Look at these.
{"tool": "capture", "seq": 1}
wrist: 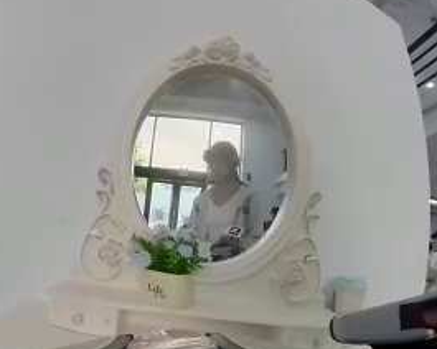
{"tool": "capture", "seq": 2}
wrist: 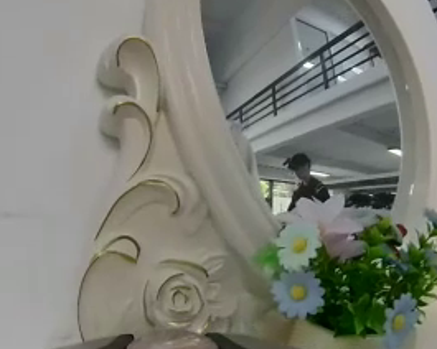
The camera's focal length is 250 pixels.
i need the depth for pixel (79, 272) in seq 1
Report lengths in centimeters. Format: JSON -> {"answer_cm": 55.5}
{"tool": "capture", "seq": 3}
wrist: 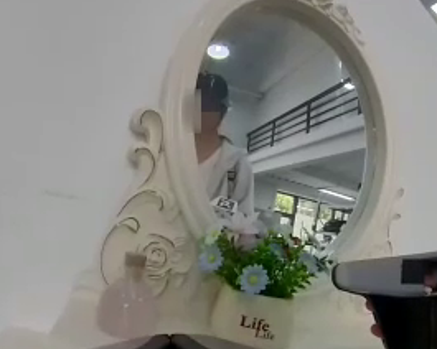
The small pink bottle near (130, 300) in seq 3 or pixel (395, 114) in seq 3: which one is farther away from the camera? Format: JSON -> {"answer": "pixel (395, 114) in seq 3"}
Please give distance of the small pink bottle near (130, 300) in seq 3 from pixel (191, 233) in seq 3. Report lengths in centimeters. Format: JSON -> {"answer_cm": 14.4}
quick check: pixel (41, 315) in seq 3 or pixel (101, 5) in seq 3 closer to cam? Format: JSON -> {"answer": "pixel (41, 315) in seq 3"}
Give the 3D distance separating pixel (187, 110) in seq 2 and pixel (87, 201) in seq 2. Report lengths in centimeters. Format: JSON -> {"answer_cm": 11.1}
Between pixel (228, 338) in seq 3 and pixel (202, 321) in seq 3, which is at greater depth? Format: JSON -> {"answer": "pixel (202, 321) in seq 3"}
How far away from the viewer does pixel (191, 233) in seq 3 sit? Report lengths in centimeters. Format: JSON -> {"answer_cm": 37.8}
